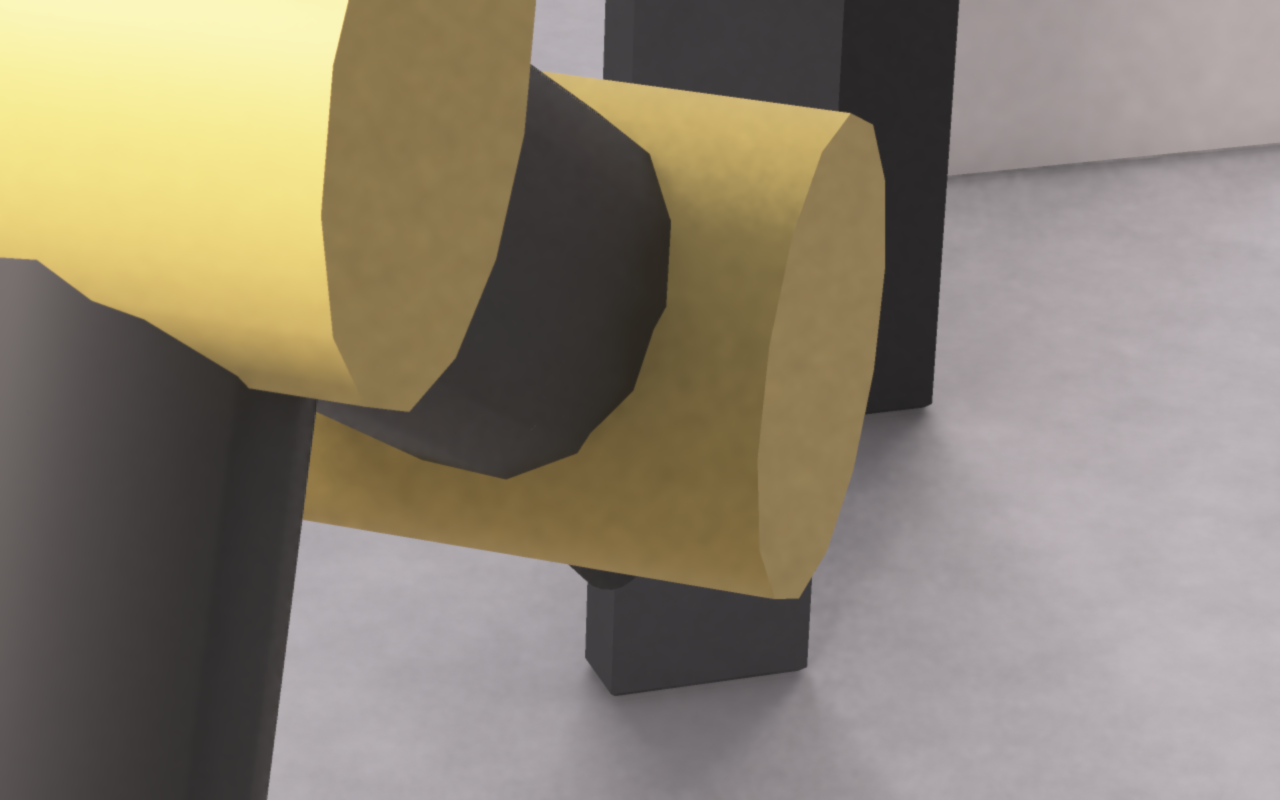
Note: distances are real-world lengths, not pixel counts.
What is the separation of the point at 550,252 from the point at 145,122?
0.15 m

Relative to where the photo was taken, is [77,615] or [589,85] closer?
[77,615]

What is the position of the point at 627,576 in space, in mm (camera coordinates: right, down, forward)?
(-3, 46, 1089)

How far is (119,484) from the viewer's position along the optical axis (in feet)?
2.32

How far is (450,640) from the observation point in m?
2.64

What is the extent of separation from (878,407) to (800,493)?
2.06 meters

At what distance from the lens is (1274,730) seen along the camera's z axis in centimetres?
257.2

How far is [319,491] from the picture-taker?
0.93 m

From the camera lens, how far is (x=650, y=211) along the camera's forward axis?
87.4 cm

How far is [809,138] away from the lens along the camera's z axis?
0.90 m

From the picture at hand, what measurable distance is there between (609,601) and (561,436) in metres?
1.68

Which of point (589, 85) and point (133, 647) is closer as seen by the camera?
point (133, 647)

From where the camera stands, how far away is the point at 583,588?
271.6 centimetres

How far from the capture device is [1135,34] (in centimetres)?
341.1

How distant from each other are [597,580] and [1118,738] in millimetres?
1516

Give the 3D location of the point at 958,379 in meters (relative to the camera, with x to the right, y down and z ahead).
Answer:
(0.232, -0.015, 3.042)

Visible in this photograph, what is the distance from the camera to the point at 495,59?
754 mm

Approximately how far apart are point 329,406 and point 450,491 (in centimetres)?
7.8

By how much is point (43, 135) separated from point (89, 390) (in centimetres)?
4.5

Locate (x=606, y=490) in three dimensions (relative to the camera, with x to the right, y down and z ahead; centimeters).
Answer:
(-0.7, 1.9, 89.7)
